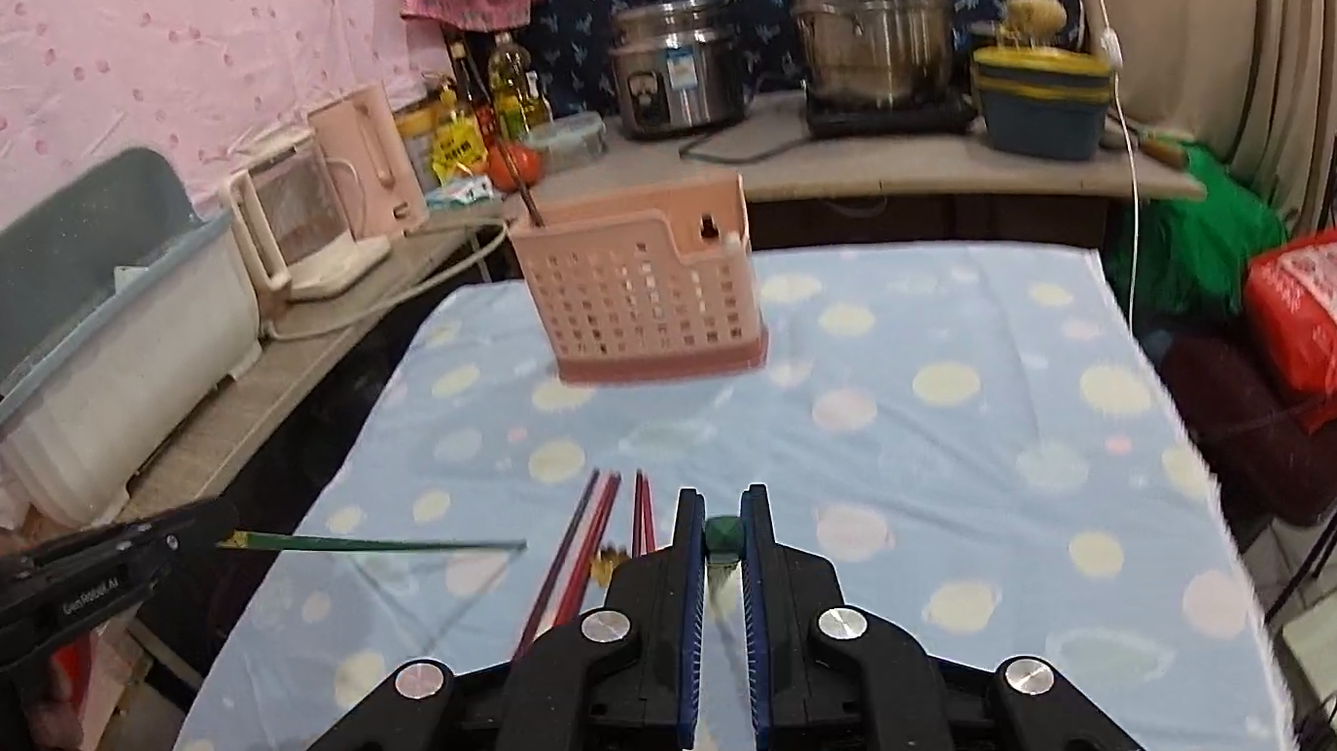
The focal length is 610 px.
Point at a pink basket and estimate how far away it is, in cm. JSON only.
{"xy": [642, 280], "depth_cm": 45.4}
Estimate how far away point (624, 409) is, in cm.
47.7
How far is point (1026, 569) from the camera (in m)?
0.289
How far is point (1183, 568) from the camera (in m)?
0.256
